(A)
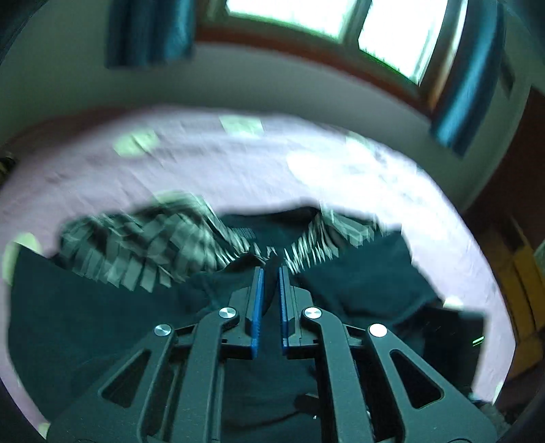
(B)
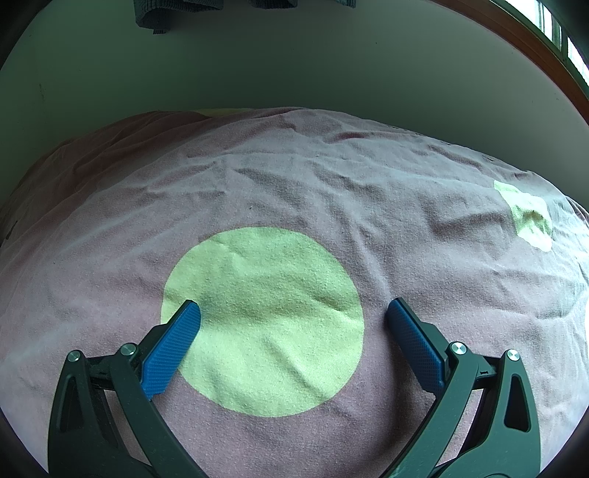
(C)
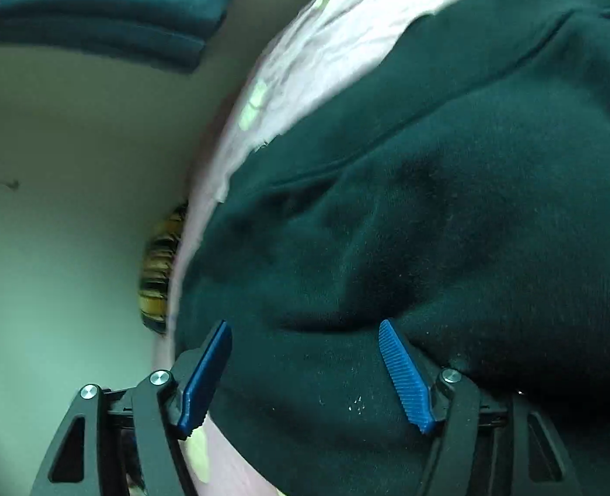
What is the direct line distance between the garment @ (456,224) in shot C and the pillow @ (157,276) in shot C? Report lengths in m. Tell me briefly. Roughly 0.730m in a straight line.
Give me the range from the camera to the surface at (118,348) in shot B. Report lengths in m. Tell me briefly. About 0.081m from the camera.
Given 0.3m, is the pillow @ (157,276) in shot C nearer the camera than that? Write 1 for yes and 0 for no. 0
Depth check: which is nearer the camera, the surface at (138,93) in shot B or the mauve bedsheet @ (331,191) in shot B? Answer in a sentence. The closer one is the mauve bedsheet @ (331,191) in shot B.
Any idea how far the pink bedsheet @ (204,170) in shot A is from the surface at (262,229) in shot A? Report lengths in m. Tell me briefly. That's roughly 0.149m.
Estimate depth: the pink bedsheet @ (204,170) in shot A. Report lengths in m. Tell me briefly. I'd estimate 0.322m.
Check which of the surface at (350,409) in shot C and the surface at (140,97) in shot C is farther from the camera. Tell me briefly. The surface at (140,97) in shot C.
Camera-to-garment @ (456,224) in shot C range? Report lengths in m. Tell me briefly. Maybe 0.082m.
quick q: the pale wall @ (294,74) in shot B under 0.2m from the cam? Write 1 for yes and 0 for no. 0
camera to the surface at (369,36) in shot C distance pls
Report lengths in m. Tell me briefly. It's 0.160m away.
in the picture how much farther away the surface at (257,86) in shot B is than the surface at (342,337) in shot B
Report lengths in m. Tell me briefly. 0.168m more distance.
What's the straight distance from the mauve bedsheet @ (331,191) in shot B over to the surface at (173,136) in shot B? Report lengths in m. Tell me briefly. Straight line: 0.166m.
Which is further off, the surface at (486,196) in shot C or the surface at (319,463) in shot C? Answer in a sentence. The surface at (319,463) in shot C is the farther one.
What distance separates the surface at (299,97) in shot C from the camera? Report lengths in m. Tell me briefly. The depth is 0.243m.
